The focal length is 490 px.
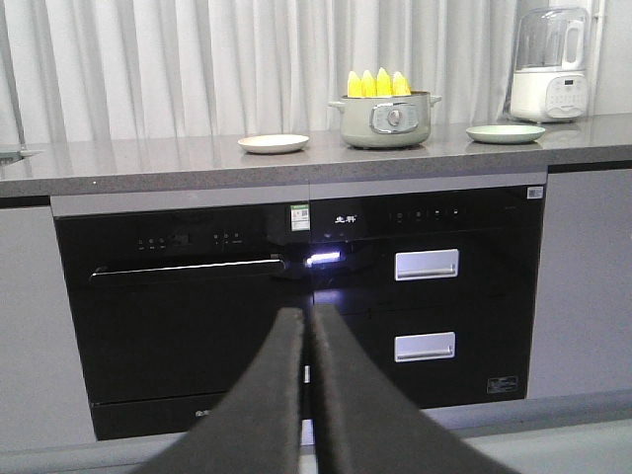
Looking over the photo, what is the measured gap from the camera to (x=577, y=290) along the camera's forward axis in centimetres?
133.4

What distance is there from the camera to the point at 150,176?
1.112 meters

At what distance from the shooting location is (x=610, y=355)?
1405 millimetres

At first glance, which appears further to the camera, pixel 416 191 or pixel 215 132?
pixel 215 132

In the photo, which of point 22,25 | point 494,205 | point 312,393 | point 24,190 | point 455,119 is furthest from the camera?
point 455,119

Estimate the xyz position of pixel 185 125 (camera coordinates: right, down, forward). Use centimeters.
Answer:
(-41.3, -32.0, 170.6)

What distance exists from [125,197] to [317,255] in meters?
0.467

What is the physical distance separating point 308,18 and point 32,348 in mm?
1285

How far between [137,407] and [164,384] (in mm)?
96

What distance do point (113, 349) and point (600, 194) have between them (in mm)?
1284

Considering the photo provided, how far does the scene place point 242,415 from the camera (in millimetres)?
75

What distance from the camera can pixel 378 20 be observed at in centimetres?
168.1

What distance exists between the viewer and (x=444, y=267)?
126.3 centimetres

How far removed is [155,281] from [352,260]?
478mm

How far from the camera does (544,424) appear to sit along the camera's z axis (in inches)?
58.10

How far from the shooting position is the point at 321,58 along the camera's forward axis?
5.609ft

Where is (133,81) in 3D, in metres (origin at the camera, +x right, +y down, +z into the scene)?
(-0.578, -0.465, 1.676)

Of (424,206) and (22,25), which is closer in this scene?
(424,206)

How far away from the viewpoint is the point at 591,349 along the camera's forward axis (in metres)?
1.393

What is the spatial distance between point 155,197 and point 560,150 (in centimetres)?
97.3

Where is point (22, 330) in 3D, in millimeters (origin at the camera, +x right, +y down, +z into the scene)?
(-671, 267, 1182)

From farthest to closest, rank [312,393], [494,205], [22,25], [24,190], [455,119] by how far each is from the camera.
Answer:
[455,119]
[22,25]
[494,205]
[24,190]
[312,393]

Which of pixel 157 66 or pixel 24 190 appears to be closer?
pixel 24 190
